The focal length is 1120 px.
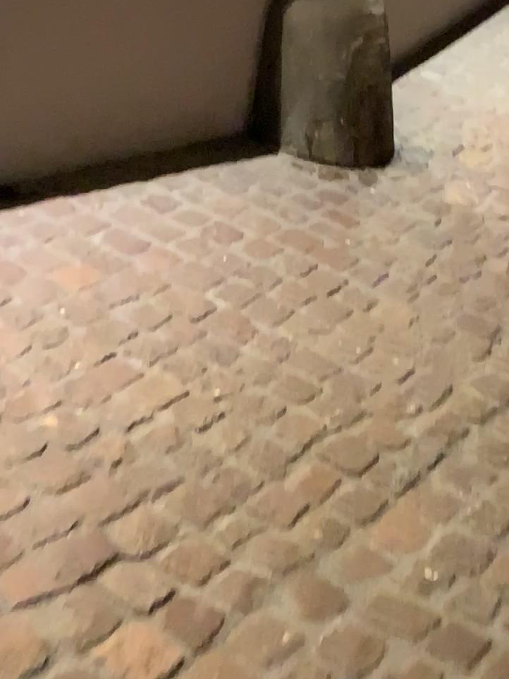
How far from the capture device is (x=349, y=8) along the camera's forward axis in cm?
312

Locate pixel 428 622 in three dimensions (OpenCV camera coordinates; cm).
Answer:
(27, 44, 171)

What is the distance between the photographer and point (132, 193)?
288cm

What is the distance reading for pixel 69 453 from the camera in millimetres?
2000

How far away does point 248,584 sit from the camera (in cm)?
176

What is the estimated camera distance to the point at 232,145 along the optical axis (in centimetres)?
321

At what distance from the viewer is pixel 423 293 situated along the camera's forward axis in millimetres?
2650

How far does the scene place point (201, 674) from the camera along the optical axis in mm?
1595

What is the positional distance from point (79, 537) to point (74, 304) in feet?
2.35

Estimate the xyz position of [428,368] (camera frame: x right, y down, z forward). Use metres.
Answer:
(0.37, 0.06, 2.37)

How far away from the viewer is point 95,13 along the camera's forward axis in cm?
278

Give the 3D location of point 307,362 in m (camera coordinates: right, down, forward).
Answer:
(0.11, 0.05, 2.34)

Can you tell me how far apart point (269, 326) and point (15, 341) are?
1.76 feet

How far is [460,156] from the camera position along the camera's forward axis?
3.45 m
